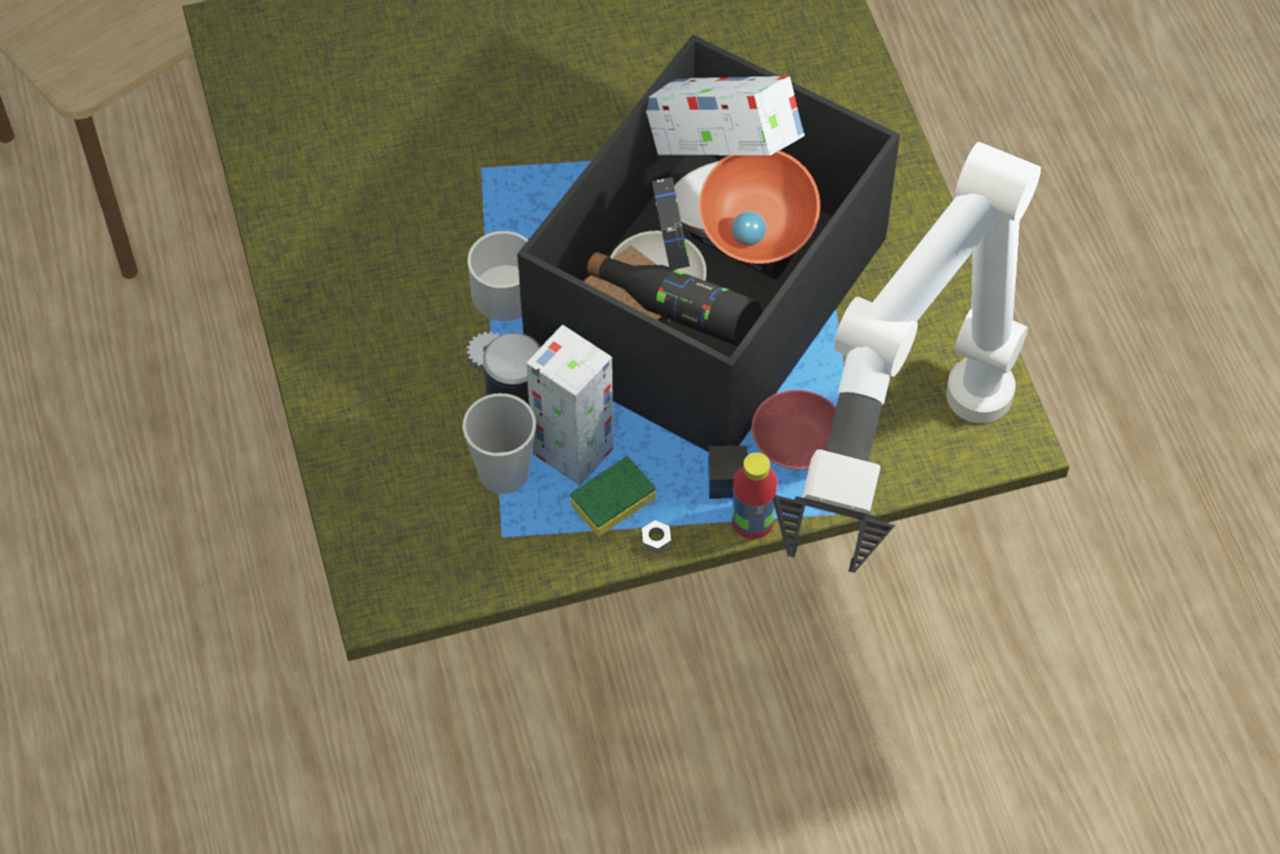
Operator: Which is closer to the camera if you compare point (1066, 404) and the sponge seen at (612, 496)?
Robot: sponge seen at (612, 496)
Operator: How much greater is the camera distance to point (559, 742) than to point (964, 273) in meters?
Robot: 0.56
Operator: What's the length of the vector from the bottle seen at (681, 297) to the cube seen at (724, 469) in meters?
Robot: 0.21
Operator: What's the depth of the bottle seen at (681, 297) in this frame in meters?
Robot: 3.08
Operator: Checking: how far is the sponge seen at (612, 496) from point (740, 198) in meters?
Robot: 0.40
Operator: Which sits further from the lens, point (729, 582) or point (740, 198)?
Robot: point (729, 582)
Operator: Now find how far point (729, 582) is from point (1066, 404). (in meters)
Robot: 0.65
